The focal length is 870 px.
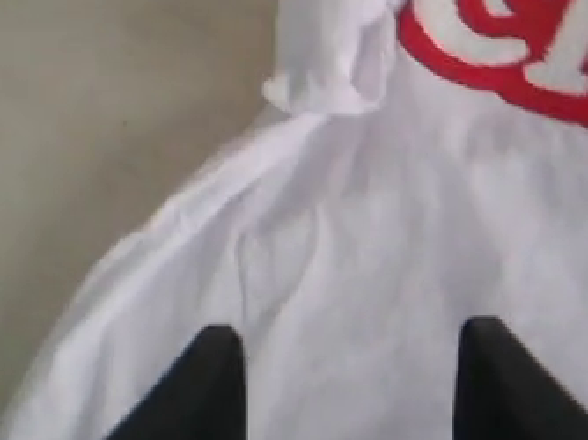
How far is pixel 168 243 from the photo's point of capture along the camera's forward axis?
1.190 ft

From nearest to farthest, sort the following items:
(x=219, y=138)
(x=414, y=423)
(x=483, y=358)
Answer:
1. (x=483, y=358)
2. (x=414, y=423)
3. (x=219, y=138)

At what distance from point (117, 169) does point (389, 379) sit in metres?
0.166

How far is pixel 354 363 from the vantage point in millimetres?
328

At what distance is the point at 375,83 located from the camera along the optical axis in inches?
14.24

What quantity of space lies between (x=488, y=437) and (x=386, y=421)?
0.236 metres

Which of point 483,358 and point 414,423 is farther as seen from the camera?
point 414,423

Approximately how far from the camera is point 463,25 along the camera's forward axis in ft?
1.171

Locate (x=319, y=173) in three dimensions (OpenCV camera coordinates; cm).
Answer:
(1.1, -1.9, 35.7)

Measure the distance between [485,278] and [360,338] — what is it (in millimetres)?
52

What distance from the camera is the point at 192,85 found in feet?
1.338

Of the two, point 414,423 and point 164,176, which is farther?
point 164,176

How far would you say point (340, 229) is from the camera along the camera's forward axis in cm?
34.5

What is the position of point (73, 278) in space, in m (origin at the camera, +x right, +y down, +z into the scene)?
(-0.097, 0.025, 0.394)

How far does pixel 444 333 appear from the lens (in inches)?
4.39

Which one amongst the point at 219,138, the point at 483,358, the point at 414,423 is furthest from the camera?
the point at 219,138

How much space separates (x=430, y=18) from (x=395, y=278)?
0.374ft

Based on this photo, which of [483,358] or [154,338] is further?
[154,338]

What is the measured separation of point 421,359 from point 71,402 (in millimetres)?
141

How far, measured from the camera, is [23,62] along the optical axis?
17.77 inches

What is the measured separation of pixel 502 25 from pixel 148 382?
0.668 ft

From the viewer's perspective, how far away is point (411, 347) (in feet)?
1.055

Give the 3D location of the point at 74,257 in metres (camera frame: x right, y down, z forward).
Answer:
(-0.097, 0.016, 0.398)
